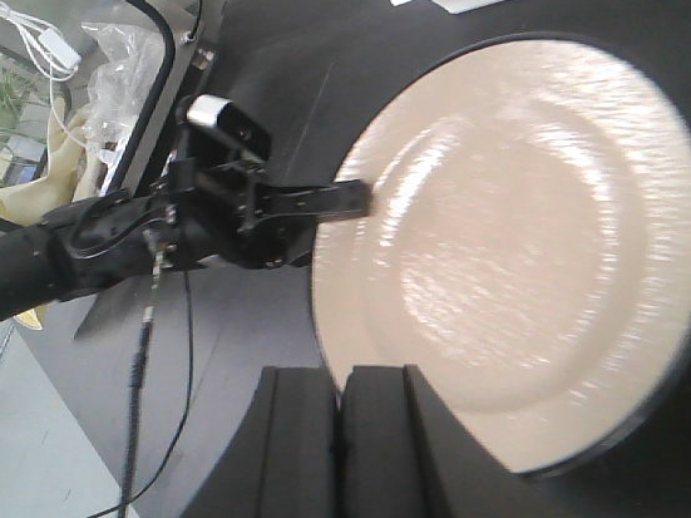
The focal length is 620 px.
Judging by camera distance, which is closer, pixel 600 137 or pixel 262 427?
pixel 262 427

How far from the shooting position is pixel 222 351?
0.621 m

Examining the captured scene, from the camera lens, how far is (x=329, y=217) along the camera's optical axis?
0.368 meters

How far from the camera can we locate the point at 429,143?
35.7cm

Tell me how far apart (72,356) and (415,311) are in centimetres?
76.6

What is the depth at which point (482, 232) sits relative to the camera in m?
0.334

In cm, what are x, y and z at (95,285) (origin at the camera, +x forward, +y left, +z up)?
(43.4, 17.5, -1.8)

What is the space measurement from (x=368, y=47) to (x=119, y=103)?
1.550 feet

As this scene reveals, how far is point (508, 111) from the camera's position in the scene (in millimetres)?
326

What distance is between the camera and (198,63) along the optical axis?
997mm

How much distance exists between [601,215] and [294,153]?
44.0cm

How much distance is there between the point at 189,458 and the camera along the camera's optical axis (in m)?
0.592

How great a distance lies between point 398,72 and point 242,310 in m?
0.279

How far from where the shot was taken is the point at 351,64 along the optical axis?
66.2cm

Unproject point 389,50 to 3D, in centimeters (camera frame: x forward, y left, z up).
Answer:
(61.6, -4.4, 20.8)

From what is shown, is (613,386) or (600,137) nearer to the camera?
(613,386)

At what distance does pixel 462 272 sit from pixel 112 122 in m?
0.774

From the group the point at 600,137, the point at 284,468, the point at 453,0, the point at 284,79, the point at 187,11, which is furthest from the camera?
the point at 187,11

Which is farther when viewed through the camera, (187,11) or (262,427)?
(187,11)

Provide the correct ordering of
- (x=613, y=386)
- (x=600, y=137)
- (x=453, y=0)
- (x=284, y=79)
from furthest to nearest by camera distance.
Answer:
1. (x=284, y=79)
2. (x=453, y=0)
3. (x=600, y=137)
4. (x=613, y=386)

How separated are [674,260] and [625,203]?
0.037m

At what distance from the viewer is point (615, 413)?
9.39 inches

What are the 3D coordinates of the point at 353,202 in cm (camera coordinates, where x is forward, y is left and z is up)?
(35.9, -0.4, 3.3)
